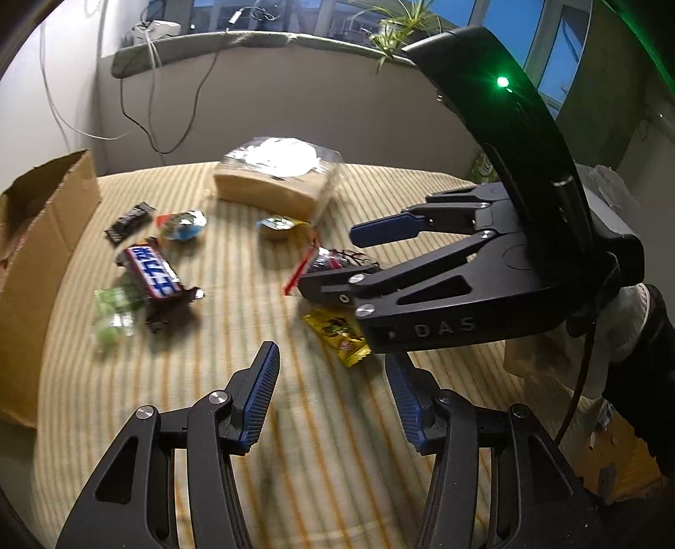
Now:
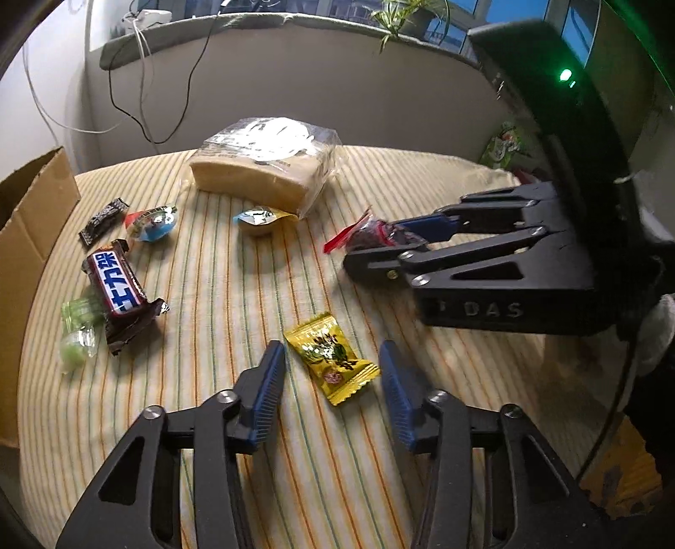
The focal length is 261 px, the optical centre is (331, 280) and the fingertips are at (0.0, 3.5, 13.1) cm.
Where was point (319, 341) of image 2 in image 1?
[332, 322]
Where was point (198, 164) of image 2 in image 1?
[221, 176]
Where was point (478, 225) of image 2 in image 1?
[442, 224]
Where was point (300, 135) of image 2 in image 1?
[310, 155]
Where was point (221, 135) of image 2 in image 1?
[239, 152]
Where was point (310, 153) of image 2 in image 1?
[319, 171]
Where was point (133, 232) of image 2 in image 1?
[165, 232]
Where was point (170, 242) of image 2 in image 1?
[197, 242]
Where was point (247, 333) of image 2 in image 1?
[271, 316]
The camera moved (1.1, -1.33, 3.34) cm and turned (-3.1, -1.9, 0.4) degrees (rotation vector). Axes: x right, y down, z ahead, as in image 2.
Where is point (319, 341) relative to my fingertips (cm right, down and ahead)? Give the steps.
Same point in image 1: (332, 322)
Lens distortion: small
Corrected for the turn = (332, 322) rotated by (3.1, 1.9, -0.4) degrees = (341, 308)
Disparity in y = 308 − 341 = -33 px
Pixels from centre = 308 − 280 = 28 px
Depth = (focal length × move down − pixels from centre × move ahead) ÷ disparity = (261 × (-1.33) − 28 × 3.34) ÷ (-33) = (-347.13 − 93.52) ÷ (-33) = -440.65 ÷ (-33) = 13.4 cm
Right of the camera = (x − centre x) × depth ÷ focal length = (319 − 331) × 13.4 ÷ 261 = -0.6 cm
Down from the camera = (y − centre y) × depth ÷ focal length = (341 − 280) × 13.4 ÷ 261 = 3.1 cm
From the fingertips = (right, down, depth) − fingertips = (-0.6, 3.1, 13.4) − (0.0, 3.5, 13.1) = (-0.6, -0.4, 0.3) cm
Between the fingers? yes
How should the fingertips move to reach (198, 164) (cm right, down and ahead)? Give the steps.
Same point in image 1: (221, 176)
Lens distortion: too large to triangulate
Estimated depth ≈ 16.7 cm
Right of the camera ≈ -10.3 cm
Down from the camera ≈ -8.9 cm
From the fingertips = (right, down, depth) − fingertips = (-10.3, -8.9, 16.7) − (0.0, 3.5, 13.1) = (-10.3, -12.4, 3.6) cm
Between the fingers? no
